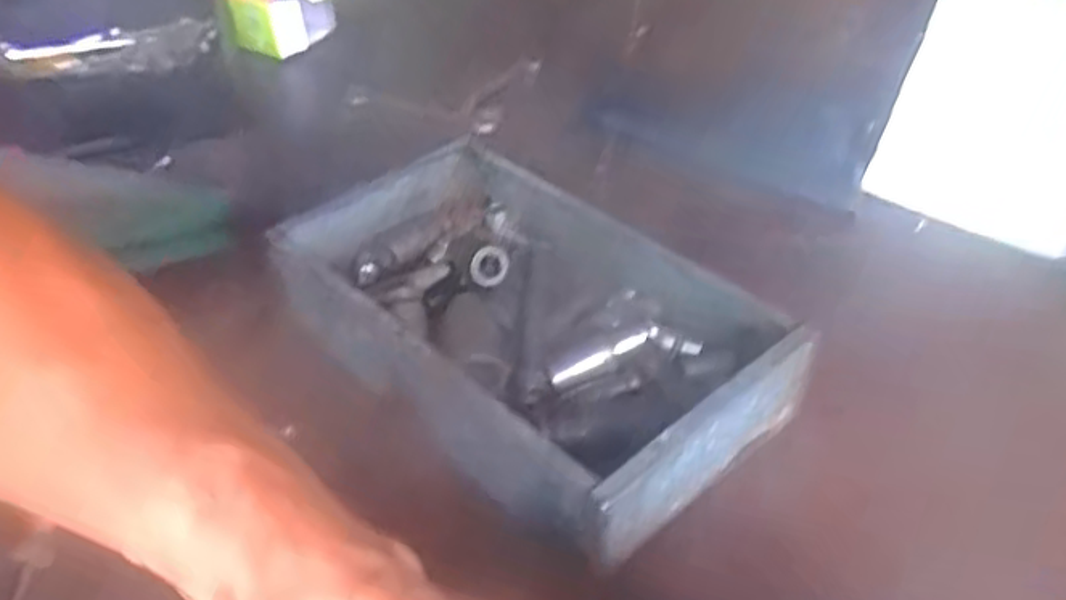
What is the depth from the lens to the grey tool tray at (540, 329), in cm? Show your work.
Opposite edges: (304, 212), (732, 466)
Real size parallel to the image plane ≈ 34.7 cm
Size in pixels = √((732 - 304)² + (466 - 212)²) = 498 px
Focal length ≈ 910 px
Distance = focal length × real size / size in pixels = 910 × 34.7 / 498 = 63.4 cm
